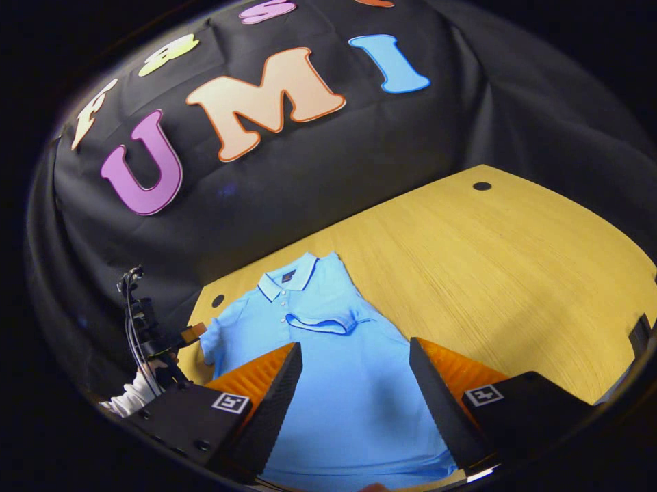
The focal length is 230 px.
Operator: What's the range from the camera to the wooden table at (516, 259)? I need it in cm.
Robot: 25.9 centimeters
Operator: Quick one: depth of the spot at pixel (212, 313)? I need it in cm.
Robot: 52.9 centimeters
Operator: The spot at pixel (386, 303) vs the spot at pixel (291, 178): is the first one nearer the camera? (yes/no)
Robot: yes
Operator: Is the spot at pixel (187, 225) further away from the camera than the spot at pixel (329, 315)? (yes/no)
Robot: yes
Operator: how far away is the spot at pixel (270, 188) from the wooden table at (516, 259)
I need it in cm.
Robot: 58.0 centimeters
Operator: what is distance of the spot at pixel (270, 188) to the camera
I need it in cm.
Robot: 55.4 centimeters
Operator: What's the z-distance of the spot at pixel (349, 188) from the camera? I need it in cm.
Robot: 59.4 centimeters
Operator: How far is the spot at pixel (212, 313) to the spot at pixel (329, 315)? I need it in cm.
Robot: 38.0 centimeters
